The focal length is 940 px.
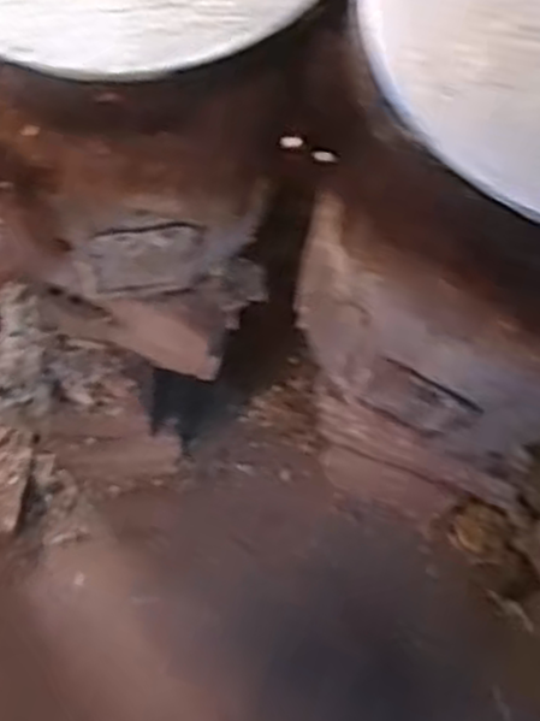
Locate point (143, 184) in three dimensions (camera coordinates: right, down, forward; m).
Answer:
(-0.105, -0.146, 0.768)

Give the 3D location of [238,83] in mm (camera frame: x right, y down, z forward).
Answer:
(-23, -210, 701)

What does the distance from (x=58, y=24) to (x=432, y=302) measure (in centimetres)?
39.0

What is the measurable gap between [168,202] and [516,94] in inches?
12.42

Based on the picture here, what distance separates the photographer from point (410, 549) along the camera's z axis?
4.683ft

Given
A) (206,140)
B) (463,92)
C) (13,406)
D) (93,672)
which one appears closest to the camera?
(463,92)

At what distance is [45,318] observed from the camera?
114.2 centimetres

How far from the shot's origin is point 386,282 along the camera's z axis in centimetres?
85.5

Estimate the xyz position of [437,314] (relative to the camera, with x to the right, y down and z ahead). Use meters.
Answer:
(0.141, -0.041, 0.835)

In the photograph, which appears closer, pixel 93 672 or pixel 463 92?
pixel 463 92

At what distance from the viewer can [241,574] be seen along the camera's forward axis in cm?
146.8

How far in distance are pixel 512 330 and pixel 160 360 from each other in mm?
484

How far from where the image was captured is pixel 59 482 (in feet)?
4.592

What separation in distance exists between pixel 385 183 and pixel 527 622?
794mm

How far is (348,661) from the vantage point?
1.439m

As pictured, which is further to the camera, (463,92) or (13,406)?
(13,406)

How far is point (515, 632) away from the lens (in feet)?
4.465

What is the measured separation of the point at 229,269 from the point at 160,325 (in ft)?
0.347

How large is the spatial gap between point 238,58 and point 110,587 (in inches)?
36.55

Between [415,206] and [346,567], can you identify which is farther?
[346,567]

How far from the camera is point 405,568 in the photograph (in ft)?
4.682

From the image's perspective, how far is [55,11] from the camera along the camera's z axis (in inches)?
25.67

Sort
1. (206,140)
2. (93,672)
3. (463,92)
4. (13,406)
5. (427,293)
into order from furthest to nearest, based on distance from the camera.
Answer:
(93,672)
(13,406)
(427,293)
(206,140)
(463,92)
